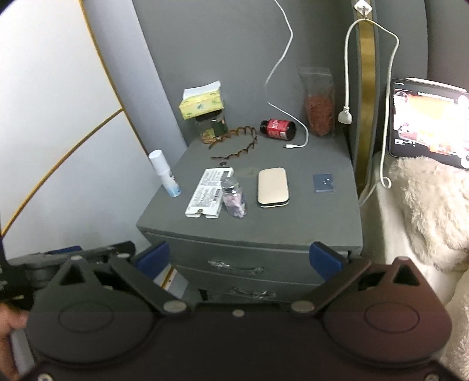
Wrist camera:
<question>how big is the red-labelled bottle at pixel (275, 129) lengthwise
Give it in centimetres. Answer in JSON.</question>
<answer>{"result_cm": 9.7}</answer>
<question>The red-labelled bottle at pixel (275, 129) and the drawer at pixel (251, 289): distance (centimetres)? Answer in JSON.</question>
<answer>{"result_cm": 42.7}</answer>
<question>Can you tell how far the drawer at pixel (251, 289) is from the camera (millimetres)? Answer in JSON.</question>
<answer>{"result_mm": 546}</answer>
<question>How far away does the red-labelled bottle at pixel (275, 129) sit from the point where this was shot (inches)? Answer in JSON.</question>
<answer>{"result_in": 21.6}</answer>
